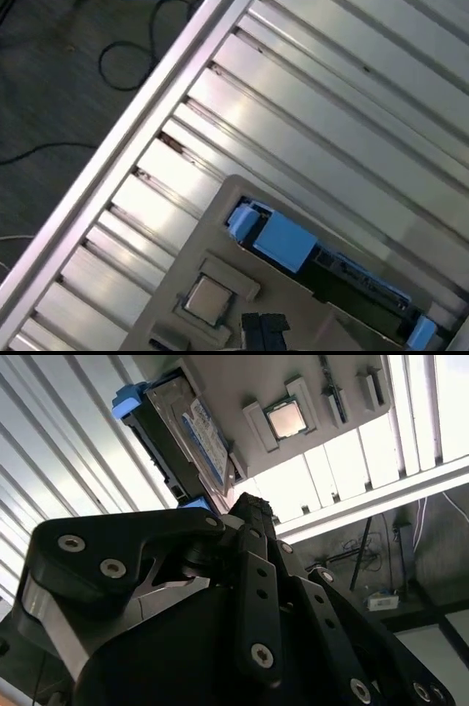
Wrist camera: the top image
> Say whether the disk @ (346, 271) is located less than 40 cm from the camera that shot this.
Yes.
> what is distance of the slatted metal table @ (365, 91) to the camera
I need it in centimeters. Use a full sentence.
Relative to the camera, the slatted metal table @ (365, 91) sits at a depth of 36.2 cm.
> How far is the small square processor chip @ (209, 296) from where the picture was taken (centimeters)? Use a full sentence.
Looking through the camera, the small square processor chip @ (209, 296) is about 33.3 cm away.
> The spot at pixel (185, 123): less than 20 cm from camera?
No.
